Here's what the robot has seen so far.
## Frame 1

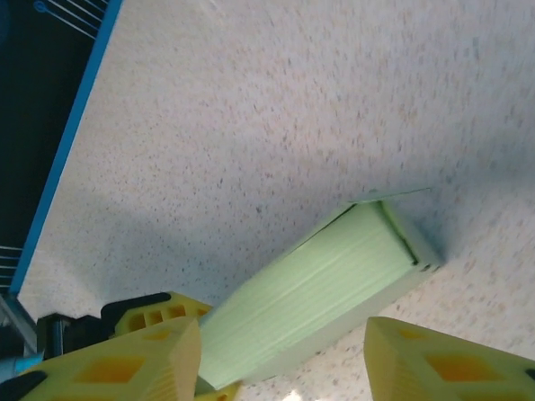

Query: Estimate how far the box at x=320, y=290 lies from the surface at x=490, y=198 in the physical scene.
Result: 14.1 cm
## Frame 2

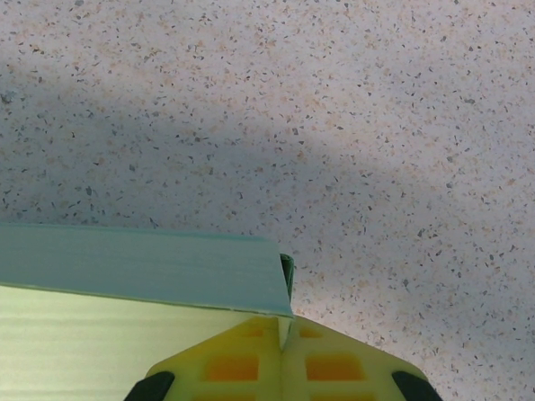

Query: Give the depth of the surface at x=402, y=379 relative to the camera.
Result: 6.0 cm
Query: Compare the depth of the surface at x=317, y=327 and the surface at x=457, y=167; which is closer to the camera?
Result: the surface at x=317, y=327
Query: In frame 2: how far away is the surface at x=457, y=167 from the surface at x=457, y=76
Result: 6.4 cm
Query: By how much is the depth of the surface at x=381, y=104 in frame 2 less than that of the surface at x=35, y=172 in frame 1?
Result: 44.6 cm
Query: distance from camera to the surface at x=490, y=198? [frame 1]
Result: 22.6 cm
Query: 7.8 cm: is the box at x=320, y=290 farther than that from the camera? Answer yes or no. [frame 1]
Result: yes
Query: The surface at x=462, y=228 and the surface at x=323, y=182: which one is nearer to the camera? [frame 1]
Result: the surface at x=462, y=228
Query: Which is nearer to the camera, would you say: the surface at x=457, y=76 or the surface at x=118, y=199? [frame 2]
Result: the surface at x=118, y=199
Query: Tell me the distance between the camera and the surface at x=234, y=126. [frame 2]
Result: 21.3 cm
